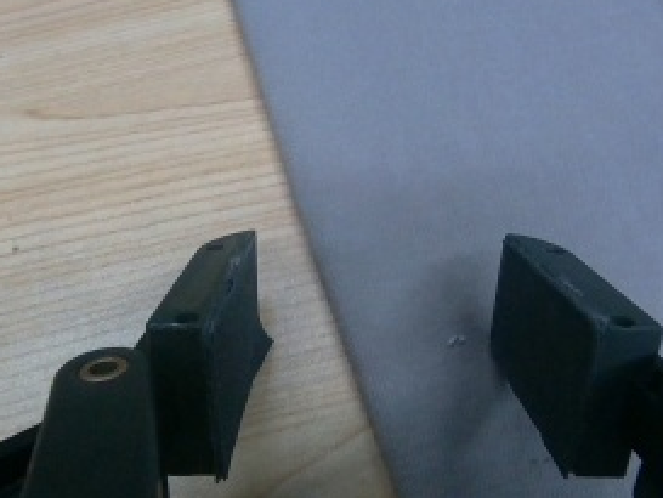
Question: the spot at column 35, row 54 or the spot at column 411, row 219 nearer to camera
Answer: Closer: the spot at column 411, row 219

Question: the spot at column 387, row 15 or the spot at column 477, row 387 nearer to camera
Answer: Closer: the spot at column 477, row 387

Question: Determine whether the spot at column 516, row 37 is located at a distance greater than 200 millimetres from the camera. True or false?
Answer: false

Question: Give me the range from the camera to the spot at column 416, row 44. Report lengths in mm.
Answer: Estimated at 150 millimetres.

